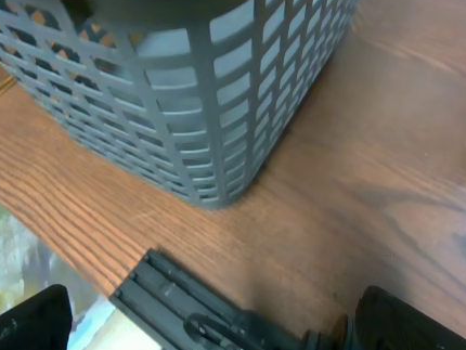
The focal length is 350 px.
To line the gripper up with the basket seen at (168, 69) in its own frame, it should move 2 cm to the left and 5 cm up.
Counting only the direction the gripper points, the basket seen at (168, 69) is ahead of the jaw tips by 11 cm.
